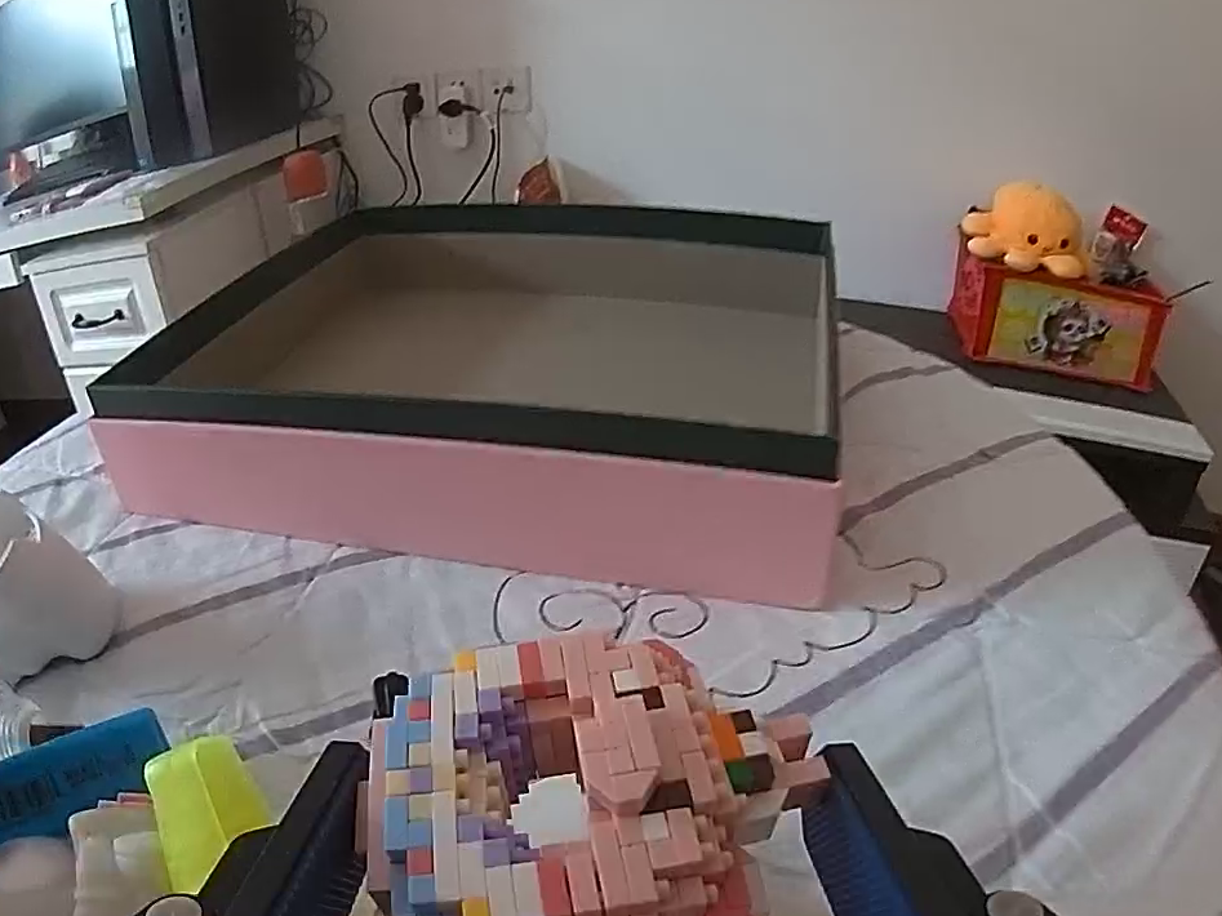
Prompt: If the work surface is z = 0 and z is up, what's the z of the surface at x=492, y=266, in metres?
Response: 0.022

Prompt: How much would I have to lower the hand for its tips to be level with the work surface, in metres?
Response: 0.055

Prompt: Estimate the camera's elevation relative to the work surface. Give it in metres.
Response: 0.165

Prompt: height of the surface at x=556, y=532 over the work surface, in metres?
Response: 0.016

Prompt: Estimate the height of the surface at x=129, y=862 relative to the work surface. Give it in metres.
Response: 0.045

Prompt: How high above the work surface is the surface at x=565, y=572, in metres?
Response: 0.000

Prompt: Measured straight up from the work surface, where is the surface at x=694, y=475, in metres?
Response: 0.041

